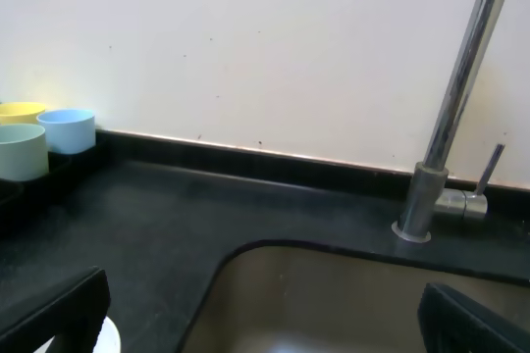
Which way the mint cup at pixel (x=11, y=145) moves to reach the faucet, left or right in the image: right.
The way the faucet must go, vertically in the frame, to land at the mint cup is up.
